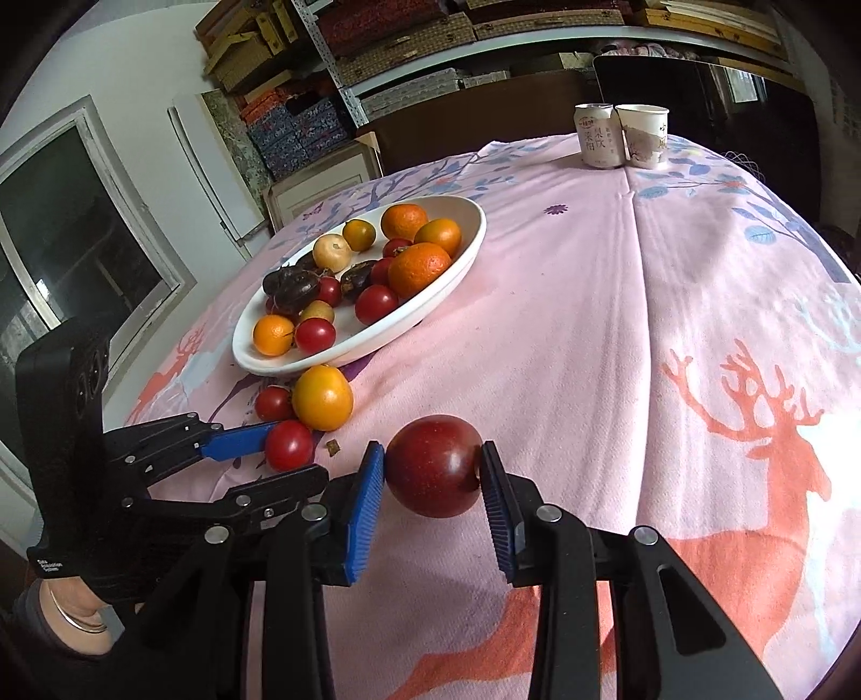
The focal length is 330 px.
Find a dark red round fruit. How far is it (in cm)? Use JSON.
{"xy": [433, 465], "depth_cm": 11.2}
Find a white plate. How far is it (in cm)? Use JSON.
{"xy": [466, 257], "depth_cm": 20.8}
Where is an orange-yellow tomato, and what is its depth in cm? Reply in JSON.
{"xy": [322, 396], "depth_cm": 18.3}
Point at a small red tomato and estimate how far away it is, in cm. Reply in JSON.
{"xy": [272, 401], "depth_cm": 20.5}
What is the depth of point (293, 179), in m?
1.255
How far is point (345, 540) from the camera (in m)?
0.069
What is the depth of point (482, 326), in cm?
21.5
